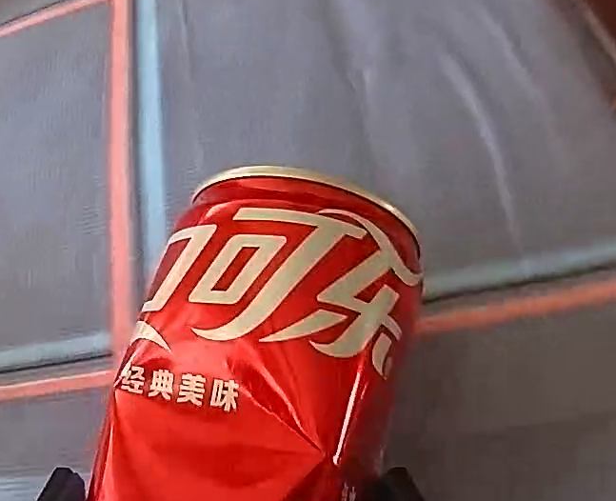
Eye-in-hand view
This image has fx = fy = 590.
Query: Estimate the distance between the camera and the spot at pixel (534, 361). (Unit: centimeters) A rough figure will do.
Result: 14 centimeters
Query: what's the real distance the spot at pixel (239, 34) to the spot at pixel (534, 361)
(Unit: centimeters) A rough figure will do.
Result: 14 centimeters
Query: What's the z-distance of the spot at pixel (43, 389) from the camera (centimeters)? A rough figure will do.
Result: 15 centimeters
Query: Which is closest to the camera between the spot at pixel (239, 34) and the spot at pixel (407, 203)?
Result: The spot at pixel (407, 203)
Query: What distance is there between the spot at pixel (509, 219) and the spot at pixel (407, 203) (centimeters)? A rough figure will do.
Result: 3 centimeters
